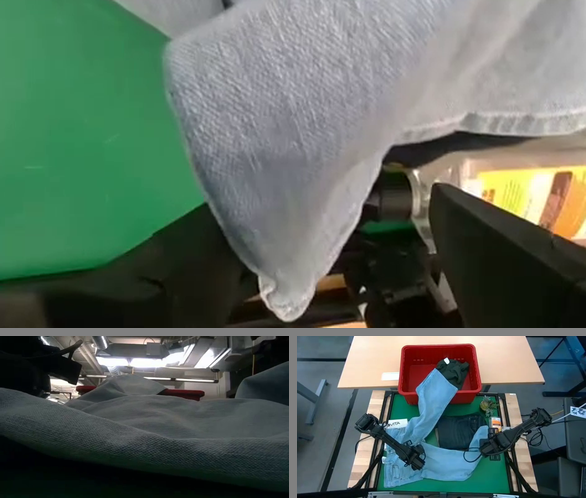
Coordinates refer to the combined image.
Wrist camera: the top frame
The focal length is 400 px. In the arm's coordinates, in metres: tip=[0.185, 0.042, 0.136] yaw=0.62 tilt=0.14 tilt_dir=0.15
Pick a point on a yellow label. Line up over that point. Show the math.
Yellow label: at (551, 187)
Going straight down, the gripper lands at: (291, 77)
Offset right in the image ≈ 0.161 m
Offset up in the image ≈ -0.066 m
Image right, in the arm's axes = (cos(yaw), sin(yaw)) = (cos(0.62), sin(0.62)) = (0.814, 0.581)
Image up, in the arm's axes = (-sin(yaw), cos(yaw)) = (-0.581, 0.814)
Move = offset right * image right + offset up * image up = 0.161 * (0.814, 0.581) + (-0.066) * (-0.581, 0.814) = (0.169, 0.040) m
Goal = tip + move = (0.185, 0.042) + (0.169, 0.040) = (0.354, 0.082) m
Length of the move = sqrt(0.169^2 + 0.040^2) = 0.174 m
Lined up already (within 0.02 m)? 0.174 >= 0.02, so no
